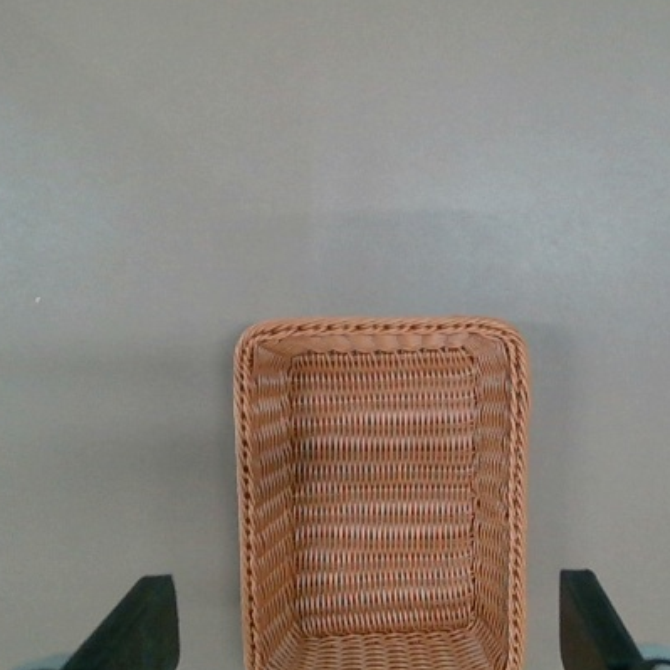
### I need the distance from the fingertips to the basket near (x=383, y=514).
44.9 cm

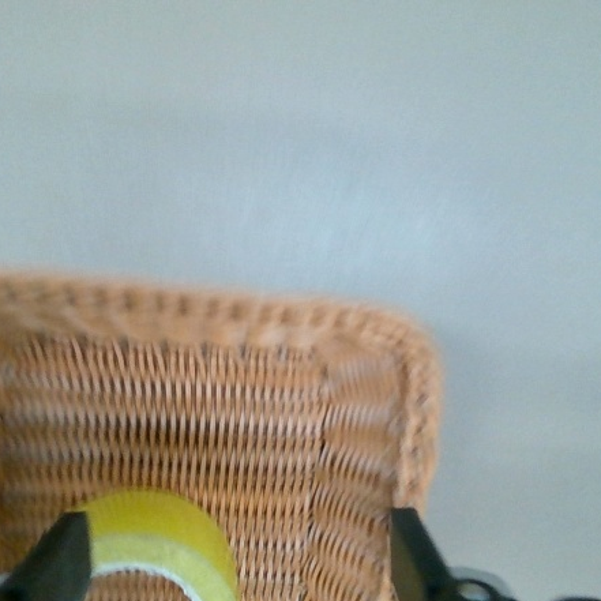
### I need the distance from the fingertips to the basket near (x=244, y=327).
9.5 cm

